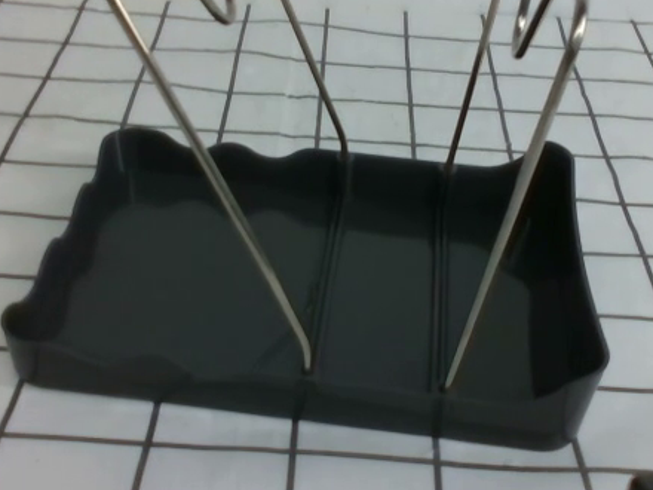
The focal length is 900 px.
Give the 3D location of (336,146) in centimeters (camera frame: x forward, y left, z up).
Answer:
(45.8, -0.5, 5.0)

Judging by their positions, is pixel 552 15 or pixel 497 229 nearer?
pixel 497 229

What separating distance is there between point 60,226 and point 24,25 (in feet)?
0.633

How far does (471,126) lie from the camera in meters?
0.475

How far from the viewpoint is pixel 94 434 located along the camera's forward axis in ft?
1.001

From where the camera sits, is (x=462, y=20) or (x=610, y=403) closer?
(x=610, y=403)

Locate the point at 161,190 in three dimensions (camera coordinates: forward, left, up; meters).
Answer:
(0.413, 0.075, 0.025)

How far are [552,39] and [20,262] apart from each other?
13.53 inches

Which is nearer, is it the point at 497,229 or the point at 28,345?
the point at 28,345

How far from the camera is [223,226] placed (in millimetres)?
399

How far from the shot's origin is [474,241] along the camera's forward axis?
1.316 feet

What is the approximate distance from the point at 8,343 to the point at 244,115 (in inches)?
7.89

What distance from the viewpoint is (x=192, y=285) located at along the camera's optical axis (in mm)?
367

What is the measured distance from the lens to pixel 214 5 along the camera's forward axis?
560 millimetres

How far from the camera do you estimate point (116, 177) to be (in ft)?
1.328

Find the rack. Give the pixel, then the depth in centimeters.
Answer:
(304, 293), 36.9 centimeters

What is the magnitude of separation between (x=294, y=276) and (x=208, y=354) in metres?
0.056

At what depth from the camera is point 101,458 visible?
29.8 cm
